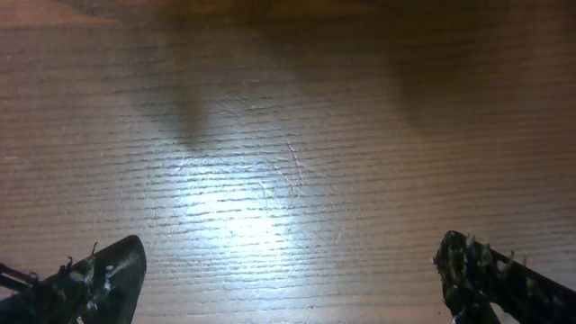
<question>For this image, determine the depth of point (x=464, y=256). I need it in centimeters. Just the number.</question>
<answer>8.2</answer>
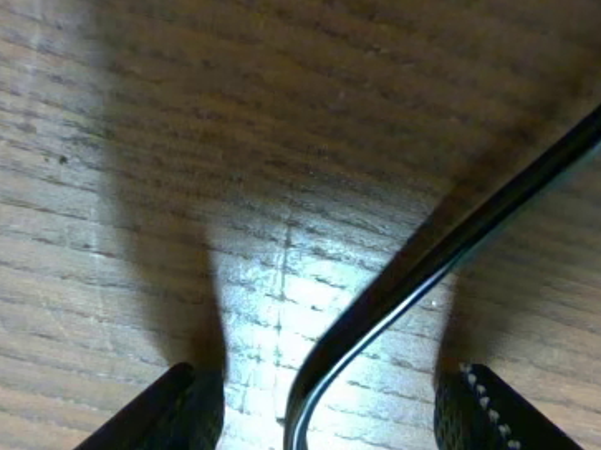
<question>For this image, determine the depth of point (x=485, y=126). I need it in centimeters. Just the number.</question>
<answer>7.4</answer>
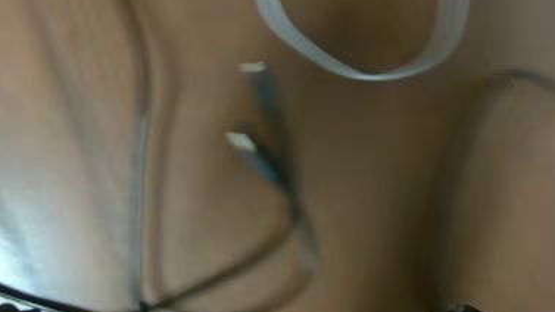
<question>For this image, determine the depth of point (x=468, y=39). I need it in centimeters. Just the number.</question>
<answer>34.6</answer>
